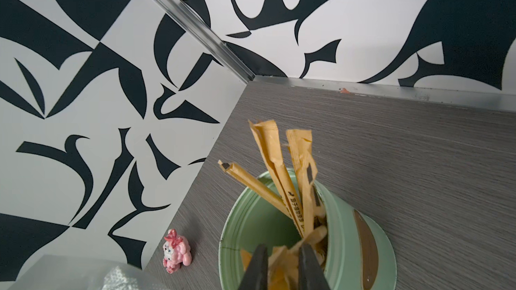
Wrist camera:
If the hand keeps moving straight where it points, how far until the fingertips are level with the mint-green round holder @ (256, 224)? Tell me briefly. The mint-green round holder @ (256, 224) is 9.7 cm ahead.
Check: the mint-green round holder @ (256, 224) lies to the left of the end effector? yes
